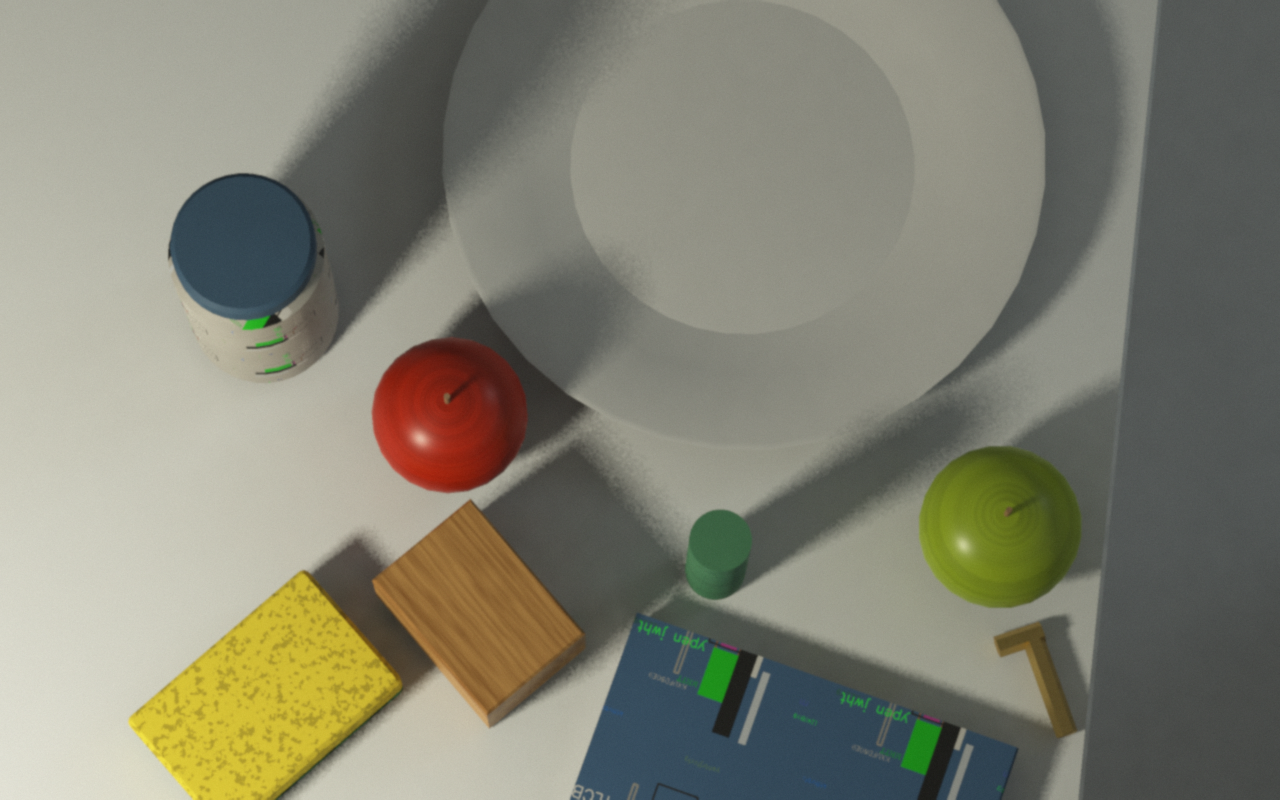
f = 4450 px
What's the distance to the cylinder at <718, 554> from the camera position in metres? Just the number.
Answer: 1.81
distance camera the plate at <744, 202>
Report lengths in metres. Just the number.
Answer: 1.92
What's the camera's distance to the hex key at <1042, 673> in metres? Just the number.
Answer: 1.87
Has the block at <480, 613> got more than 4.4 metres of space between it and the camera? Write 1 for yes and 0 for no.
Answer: 0
